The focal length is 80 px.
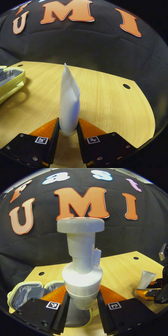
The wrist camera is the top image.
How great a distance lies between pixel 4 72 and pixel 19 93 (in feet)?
0.653

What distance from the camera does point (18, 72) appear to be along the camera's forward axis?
0.262 metres

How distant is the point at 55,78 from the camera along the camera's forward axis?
0.364 m

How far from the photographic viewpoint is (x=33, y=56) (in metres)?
0.486

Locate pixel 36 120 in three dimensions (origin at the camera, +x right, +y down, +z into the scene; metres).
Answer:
(-0.131, 0.122, 0.155)

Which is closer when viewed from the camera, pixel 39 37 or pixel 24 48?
pixel 39 37

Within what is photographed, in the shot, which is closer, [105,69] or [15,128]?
[15,128]

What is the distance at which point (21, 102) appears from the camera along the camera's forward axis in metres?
0.188

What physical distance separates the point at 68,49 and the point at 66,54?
1.89 inches

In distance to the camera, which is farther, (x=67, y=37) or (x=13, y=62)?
(x=13, y=62)

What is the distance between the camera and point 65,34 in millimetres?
354

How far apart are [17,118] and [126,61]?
63.8 cm

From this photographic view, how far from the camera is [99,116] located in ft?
0.717

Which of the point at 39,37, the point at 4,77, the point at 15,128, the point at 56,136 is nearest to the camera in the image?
the point at 56,136

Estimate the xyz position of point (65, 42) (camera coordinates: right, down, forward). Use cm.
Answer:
(-9.8, -30.7, 39.3)

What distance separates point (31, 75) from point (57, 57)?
0.246m

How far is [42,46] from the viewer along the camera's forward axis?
417 mm

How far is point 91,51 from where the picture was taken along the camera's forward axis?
16.74 inches

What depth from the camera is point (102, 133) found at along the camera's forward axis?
8.4cm

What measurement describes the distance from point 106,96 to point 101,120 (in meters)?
0.129

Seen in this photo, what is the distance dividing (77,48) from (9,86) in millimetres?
437

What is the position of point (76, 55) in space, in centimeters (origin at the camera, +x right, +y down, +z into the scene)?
(-4.2, -21.4, 46.2)

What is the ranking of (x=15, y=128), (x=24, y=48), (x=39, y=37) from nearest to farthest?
(x=15, y=128) < (x=39, y=37) < (x=24, y=48)
